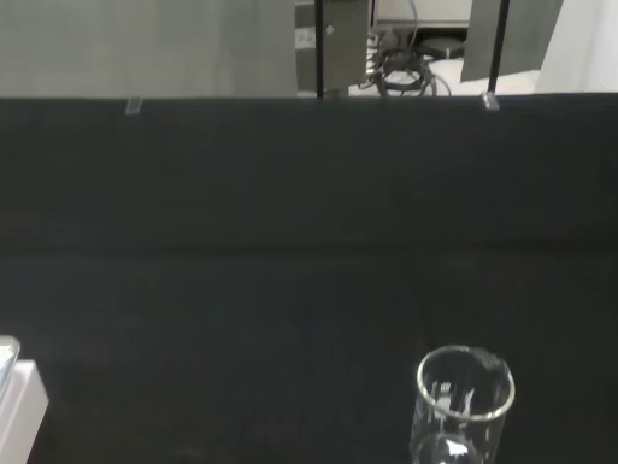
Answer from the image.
Q1. What distance is there between pixel (404, 119) and pixel (388, 147), in centimetres? No need to be exact. Return JSON.
A1. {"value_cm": 8}

Q2. What distance is there between pixel (437, 53) and pixel (541, 95), in centimetres? No need to be exact. Return JSON.
A2. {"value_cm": 182}

Q3. What distance is there between pixel (352, 309) and pixel (606, 401), in centimetres? No need to be exact. Return JSON.
A3. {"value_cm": 25}

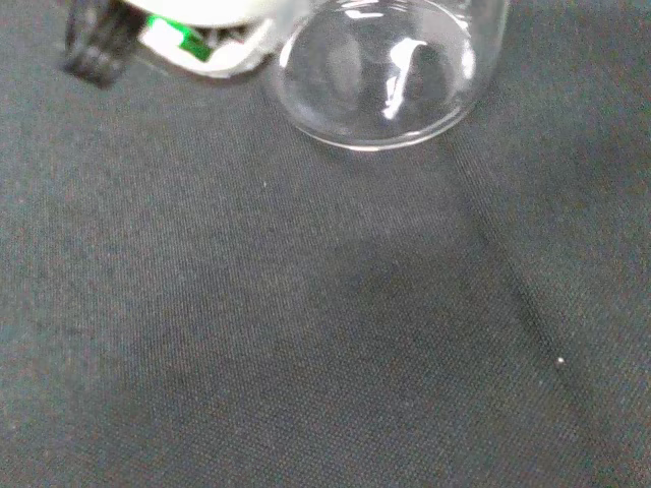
Q4. What distance is there between pixel (121, 208) and pixel (92, 444), in centimetres? No need to be exact. Return JSON.
A4. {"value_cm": 7}

Q5. What distance is there between pixel (153, 381) and pixel (225, 275), in centimetres? No need to be exact. Return JSON.
A5. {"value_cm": 3}

Q6. What distance is there between pixel (49, 172) and pixel (416, 397), in centimetres? No need to be exact. Return JSON.
A6. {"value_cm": 13}

